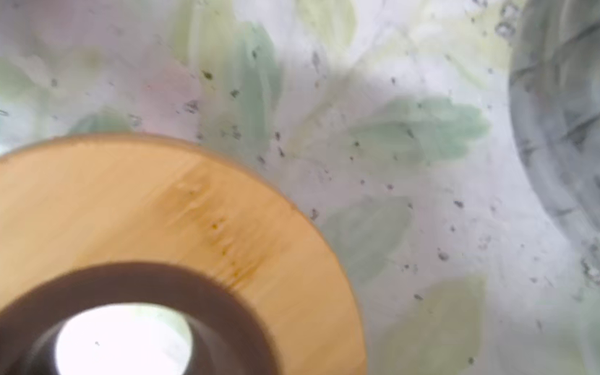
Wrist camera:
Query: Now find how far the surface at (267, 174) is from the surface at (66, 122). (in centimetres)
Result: 9.4 centimetres.
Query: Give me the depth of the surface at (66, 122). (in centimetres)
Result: 20.0 centimetres.
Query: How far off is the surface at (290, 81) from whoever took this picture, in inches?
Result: 6.6 inches.
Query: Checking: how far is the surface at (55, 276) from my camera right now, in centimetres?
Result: 8.1 centimetres.
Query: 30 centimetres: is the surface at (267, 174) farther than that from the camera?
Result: Nope.
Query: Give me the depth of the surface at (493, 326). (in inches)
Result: 5.5 inches.
